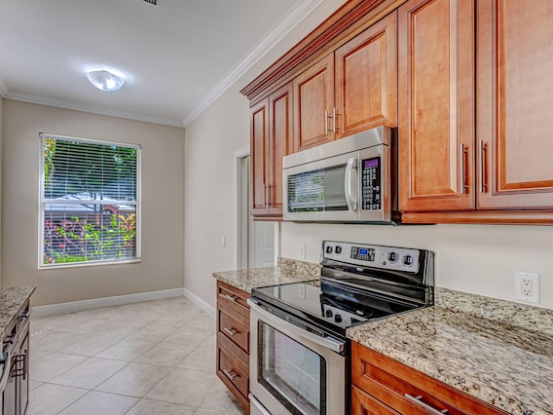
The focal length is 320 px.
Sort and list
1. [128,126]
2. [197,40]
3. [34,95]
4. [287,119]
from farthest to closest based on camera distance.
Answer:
[128,126]
[34,95]
[197,40]
[287,119]

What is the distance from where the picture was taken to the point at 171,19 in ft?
8.44

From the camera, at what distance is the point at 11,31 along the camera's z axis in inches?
106

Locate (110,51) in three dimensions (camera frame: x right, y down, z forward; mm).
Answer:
(-1614, -1518, 3029)

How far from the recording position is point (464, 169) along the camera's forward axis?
3.96ft

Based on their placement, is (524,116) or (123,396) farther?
(123,396)

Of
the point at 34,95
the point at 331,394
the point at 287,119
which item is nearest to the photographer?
the point at 331,394

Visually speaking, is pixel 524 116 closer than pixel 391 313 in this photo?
Yes

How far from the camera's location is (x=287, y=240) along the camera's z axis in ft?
8.88

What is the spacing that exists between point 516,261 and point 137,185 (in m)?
4.78

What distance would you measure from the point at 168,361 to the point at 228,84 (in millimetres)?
3019

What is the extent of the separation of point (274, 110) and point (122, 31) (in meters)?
1.59

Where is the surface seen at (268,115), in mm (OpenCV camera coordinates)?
(-65, -701, 2411)

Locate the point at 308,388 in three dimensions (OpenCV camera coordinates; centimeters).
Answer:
(15, 86, 151)

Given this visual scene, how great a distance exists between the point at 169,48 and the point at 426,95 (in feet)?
8.46

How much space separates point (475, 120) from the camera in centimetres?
117

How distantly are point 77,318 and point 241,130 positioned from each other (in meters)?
3.24

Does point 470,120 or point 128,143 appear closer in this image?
point 470,120

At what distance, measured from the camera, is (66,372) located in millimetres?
2657

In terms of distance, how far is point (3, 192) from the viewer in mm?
3882

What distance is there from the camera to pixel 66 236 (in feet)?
14.3

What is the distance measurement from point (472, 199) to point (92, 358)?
3354mm

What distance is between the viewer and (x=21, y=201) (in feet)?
13.2
